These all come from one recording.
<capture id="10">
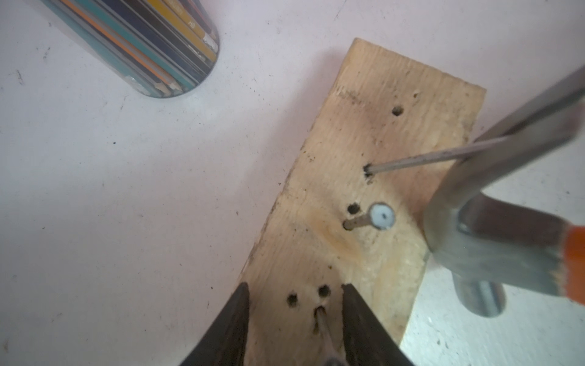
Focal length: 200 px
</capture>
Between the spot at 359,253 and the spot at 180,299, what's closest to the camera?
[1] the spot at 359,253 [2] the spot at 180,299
1
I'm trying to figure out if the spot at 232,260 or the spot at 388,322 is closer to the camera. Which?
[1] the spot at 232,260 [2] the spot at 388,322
2
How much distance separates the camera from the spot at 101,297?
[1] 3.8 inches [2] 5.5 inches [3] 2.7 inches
2
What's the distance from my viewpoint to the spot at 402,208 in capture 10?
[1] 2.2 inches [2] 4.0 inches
2
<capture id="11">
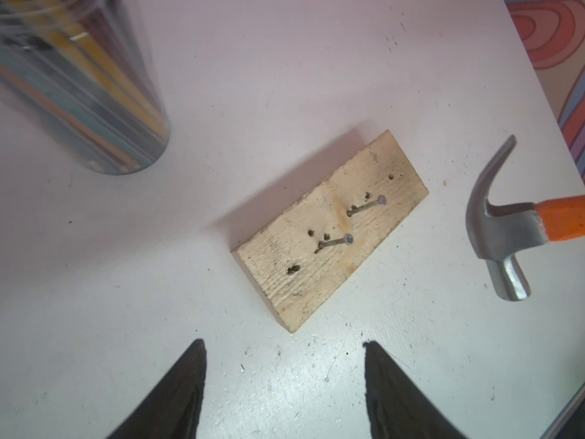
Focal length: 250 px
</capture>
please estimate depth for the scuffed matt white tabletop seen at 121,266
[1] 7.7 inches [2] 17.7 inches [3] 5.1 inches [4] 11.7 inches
1
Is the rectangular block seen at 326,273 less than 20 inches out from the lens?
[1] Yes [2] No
1
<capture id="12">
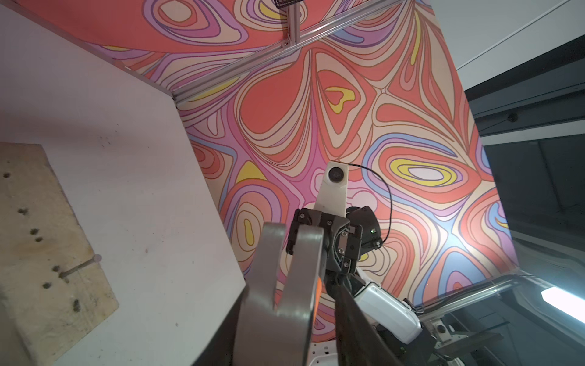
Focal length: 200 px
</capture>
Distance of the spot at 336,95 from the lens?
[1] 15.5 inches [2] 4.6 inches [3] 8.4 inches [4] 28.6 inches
4
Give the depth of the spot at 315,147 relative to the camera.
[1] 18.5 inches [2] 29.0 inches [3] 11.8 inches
2
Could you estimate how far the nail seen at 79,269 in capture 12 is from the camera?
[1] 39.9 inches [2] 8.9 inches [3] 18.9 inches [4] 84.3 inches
2
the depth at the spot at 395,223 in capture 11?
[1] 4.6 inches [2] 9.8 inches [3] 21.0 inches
2
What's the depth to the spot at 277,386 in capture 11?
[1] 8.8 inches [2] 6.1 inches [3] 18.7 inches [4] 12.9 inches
1
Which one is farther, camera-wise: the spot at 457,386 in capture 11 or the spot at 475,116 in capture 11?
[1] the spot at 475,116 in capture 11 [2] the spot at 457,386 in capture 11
1
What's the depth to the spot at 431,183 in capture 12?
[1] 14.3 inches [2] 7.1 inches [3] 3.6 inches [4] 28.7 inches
4
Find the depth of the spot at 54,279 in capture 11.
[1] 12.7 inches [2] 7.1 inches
2
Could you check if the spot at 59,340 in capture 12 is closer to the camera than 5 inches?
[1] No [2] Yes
1
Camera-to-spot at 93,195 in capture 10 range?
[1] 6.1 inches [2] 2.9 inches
1
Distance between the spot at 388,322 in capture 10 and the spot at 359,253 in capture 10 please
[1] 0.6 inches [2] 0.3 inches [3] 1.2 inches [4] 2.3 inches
3
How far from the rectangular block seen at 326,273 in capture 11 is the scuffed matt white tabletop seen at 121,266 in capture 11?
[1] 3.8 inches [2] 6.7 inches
2
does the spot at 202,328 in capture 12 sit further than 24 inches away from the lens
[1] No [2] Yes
1
